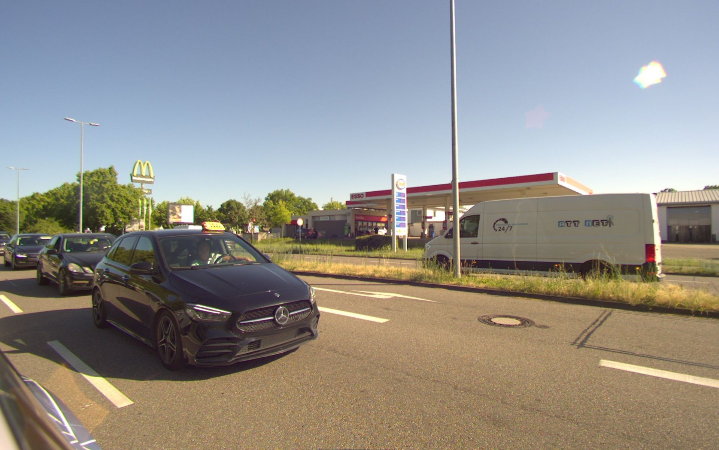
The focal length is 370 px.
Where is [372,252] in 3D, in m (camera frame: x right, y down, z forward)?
(1.56, 2.41, 32.26)

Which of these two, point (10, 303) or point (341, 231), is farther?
point (341, 231)

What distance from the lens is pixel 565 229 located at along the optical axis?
1015 centimetres

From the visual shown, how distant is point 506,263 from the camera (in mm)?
11127

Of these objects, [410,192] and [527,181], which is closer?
[527,181]

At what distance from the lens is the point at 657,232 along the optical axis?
888 cm

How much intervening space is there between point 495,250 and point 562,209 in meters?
2.13

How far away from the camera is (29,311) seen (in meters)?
7.22

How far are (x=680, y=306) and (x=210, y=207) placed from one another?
7095cm

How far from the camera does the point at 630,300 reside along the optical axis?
6933 mm

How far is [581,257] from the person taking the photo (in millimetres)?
9829

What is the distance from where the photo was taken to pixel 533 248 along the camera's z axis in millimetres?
10610

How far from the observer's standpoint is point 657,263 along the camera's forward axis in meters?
8.81

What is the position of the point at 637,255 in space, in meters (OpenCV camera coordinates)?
(6.88, 0.74, 9.06)

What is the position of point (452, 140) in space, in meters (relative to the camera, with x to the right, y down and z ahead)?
(2.58, -2.12, 9.77)

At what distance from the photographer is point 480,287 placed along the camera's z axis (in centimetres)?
869

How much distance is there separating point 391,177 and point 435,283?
22.4 meters

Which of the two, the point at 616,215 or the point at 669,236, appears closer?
the point at 669,236

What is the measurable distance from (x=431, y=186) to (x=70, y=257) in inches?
1306

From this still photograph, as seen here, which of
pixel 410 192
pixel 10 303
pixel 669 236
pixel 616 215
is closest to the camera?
pixel 10 303

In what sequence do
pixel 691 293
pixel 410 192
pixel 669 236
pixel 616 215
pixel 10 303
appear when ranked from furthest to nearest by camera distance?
pixel 410 192 > pixel 616 215 > pixel 669 236 > pixel 10 303 > pixel 691 293

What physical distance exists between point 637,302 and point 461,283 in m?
3.48

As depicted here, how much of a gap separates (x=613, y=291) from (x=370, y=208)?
50076mm
